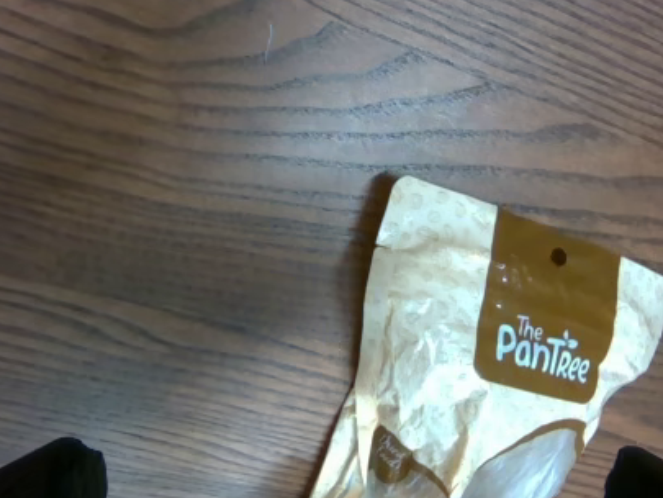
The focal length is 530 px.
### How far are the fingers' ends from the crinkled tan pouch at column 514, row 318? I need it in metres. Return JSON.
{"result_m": 0.126}

